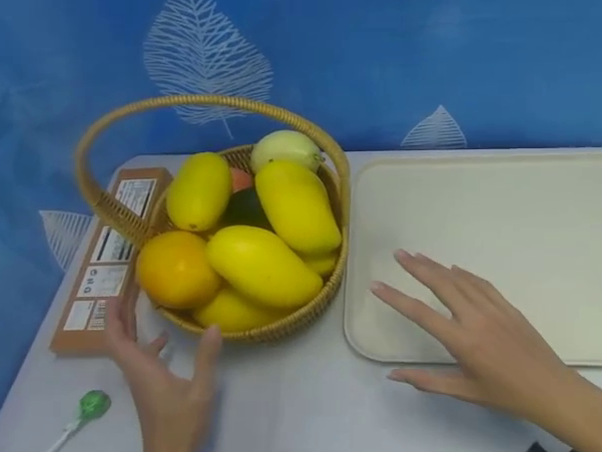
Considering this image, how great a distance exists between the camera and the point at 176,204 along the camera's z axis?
1.649 ft

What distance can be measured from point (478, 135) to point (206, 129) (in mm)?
390

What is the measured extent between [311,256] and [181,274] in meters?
0.128

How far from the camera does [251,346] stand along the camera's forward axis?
1.722 feet

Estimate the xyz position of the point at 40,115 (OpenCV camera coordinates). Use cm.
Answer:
(-31.1, -14.9, 58.9)

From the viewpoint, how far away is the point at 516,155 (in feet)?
2.031

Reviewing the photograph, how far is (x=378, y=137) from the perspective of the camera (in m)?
0.668

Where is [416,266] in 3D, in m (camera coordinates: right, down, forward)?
(0.099, 0.038, 0.397)

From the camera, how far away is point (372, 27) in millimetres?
511

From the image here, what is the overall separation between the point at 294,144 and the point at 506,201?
10.46 inches

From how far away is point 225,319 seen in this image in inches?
19.12

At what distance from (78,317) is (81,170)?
0.710 feet

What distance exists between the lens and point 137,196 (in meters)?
0.642

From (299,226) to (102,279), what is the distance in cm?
26.4

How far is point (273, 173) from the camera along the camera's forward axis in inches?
18.47

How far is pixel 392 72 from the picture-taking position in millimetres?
567

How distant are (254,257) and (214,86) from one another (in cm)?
26.7

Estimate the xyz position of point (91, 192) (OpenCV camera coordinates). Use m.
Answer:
(-0.193, -0.036, 0.454)
